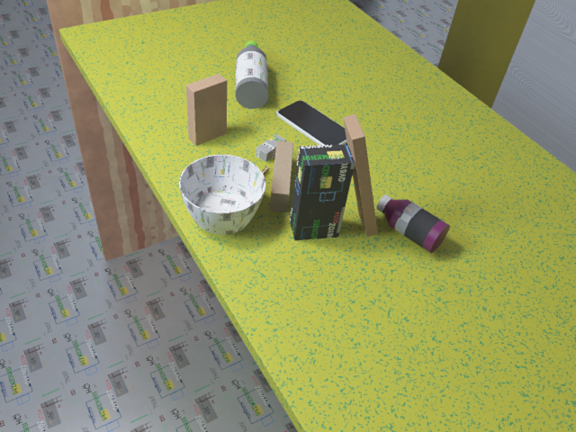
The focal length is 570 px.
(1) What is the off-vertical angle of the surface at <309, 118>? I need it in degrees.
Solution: 90°.
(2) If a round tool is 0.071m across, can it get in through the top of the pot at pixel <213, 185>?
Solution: Yes.
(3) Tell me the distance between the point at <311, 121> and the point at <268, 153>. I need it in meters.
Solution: 0.149m.
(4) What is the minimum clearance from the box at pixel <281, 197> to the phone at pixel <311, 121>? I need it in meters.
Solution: 0.074m.
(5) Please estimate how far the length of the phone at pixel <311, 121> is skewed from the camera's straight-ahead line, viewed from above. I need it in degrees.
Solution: 49°.
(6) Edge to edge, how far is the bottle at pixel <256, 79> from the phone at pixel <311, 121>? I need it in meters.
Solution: 0.029m.
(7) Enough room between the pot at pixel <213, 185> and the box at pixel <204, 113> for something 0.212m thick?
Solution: No.
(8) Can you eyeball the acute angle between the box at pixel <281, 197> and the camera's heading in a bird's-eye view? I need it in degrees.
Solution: 2°.
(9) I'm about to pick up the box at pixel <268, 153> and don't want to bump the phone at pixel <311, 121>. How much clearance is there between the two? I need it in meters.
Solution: 0.059m.
